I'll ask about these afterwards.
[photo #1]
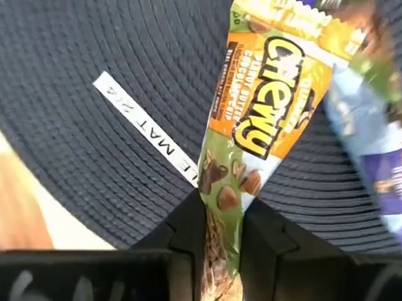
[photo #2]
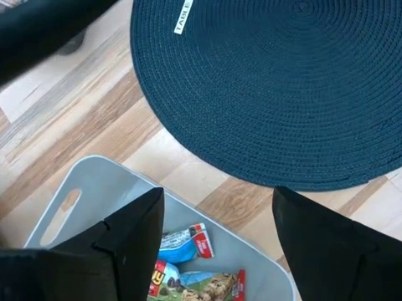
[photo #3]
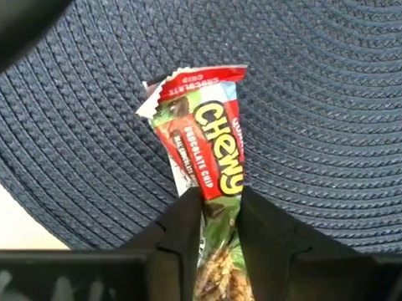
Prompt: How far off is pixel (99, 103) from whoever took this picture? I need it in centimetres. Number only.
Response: 11.2

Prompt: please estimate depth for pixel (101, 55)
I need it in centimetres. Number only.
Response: 10.9

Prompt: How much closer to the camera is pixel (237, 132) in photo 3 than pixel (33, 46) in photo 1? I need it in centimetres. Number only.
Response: 3.6

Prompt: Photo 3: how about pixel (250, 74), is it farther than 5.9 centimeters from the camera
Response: Yes

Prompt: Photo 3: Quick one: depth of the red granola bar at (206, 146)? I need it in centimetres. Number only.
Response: 9.1

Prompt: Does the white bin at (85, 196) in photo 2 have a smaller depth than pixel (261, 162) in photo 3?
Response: No

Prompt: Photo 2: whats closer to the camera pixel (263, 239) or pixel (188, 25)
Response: pixel (263, 239)

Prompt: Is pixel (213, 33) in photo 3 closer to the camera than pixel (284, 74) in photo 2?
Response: Yes

